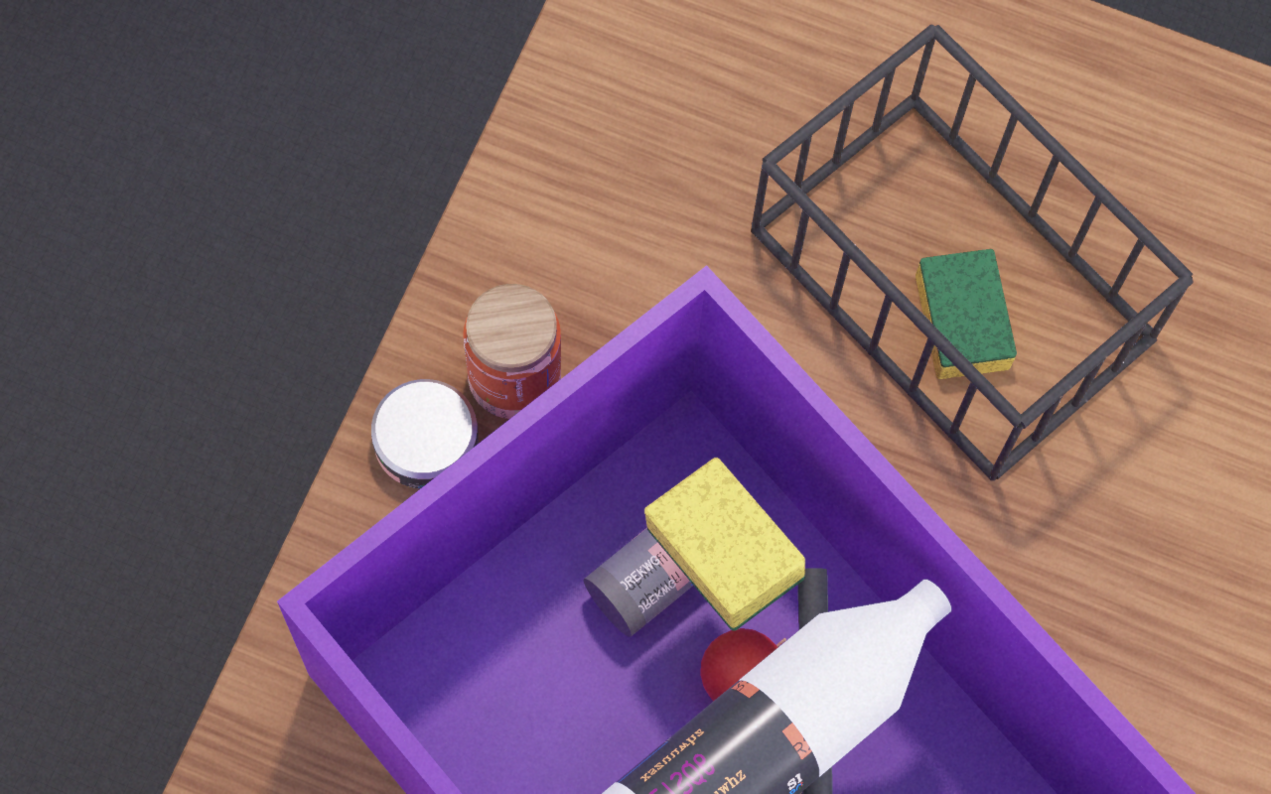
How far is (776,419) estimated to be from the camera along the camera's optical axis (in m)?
1.862

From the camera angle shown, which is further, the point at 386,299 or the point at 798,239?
the point at 386,299

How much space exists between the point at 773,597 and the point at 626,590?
15.5cm

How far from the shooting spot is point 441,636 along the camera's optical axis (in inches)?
75.89

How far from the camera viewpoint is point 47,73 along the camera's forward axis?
121.37 inches

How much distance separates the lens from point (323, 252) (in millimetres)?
3008

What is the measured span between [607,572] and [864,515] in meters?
0.208

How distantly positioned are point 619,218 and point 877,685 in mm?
534

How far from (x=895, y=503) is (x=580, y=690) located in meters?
0.318

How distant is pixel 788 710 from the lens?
168.1 cm

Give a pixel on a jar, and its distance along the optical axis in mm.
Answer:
(511, 348), 1888 mm

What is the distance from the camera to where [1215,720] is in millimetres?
1923

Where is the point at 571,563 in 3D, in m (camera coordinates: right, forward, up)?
(-0.051, 1.951, -0.133)

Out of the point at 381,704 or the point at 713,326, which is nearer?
the point at 381,704

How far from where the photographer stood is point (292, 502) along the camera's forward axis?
289.7 centimetres

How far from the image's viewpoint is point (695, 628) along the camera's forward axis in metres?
1.935

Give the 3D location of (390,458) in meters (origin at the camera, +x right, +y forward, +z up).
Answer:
(-0.195, 1.944, -0.049)

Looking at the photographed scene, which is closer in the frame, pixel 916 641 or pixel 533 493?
pixel 916 641
